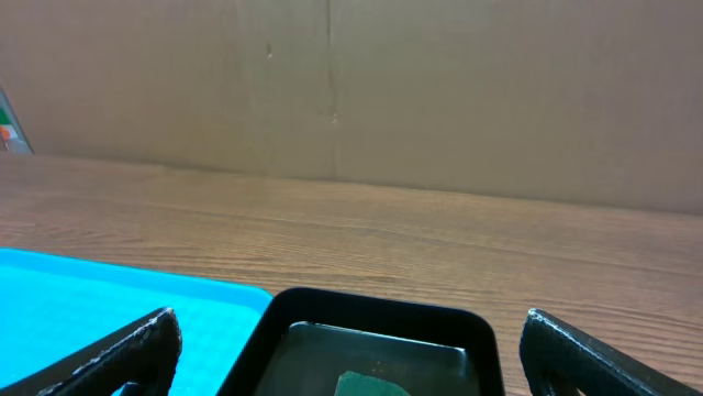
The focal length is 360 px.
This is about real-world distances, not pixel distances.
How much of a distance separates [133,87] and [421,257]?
0.625 meters

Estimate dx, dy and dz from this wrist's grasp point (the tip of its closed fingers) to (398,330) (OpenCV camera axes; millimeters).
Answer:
(45, 86, 225)

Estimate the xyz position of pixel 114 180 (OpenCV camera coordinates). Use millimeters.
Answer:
(-443, -30, 671)

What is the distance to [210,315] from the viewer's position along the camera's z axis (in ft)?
1.155

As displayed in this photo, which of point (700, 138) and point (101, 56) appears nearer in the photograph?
point (700, 138)

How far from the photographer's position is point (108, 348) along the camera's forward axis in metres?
0.070

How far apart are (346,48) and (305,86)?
0.091m

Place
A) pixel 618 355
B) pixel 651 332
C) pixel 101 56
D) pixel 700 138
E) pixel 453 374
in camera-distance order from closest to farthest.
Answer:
pixel 618 355, pixel 453 374, pixel 651 332, pixel 700 138, pixel 101 56

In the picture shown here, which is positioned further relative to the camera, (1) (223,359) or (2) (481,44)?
(2) (481,44)

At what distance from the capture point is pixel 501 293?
0.384m

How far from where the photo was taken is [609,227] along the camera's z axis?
505 millimetres

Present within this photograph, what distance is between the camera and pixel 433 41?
520 millimetres

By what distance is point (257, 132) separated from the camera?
0.653 meters

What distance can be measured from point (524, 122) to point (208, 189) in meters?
0.537

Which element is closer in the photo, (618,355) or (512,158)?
(618,355)

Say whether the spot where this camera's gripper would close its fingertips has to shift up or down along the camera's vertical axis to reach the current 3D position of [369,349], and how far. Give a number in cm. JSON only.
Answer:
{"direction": "down", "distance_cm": 9.9}

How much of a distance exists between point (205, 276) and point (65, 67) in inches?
23.96

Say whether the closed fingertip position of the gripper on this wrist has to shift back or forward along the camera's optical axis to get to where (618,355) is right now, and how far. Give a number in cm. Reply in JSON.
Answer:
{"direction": "back", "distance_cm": 2.8}

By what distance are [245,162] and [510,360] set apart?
55.5 cm

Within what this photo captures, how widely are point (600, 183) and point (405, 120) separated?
0.326m

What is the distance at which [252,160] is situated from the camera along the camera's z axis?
68.6 centimetres

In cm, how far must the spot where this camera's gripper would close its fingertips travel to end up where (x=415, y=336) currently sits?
24.8

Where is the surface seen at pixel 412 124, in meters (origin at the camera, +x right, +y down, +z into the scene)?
(0.105, -0.117, 0.585)

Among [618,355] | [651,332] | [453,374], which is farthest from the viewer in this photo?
[651,332]

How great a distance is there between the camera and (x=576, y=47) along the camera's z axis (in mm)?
486

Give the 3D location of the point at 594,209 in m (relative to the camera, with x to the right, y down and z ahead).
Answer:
(0.386, 0.020, 0.553)

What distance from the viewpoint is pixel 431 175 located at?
24.44 inches
